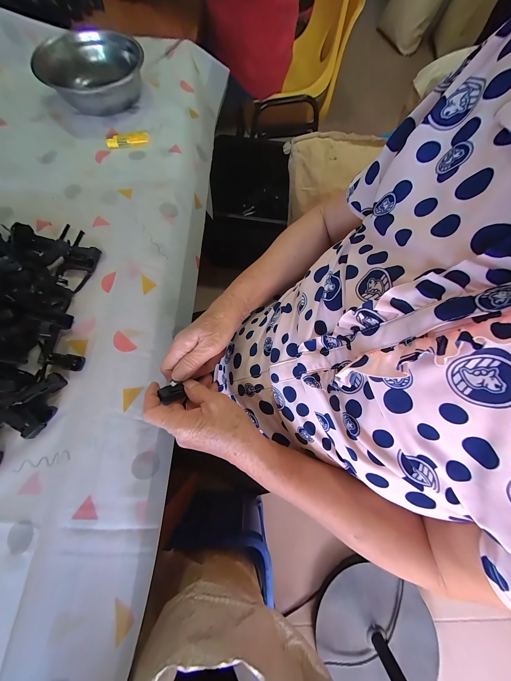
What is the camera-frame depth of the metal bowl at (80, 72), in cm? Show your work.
Opposite edges: (30, 61), (143, 61)
Physical span across the view: about 24.1 cm
Apparent span = 143 - 30 = 113 px
Focal length: about 220 px
Distance = focal length * physical span / apparent span = 220 * 24.1 / 113 = 46.9 cm
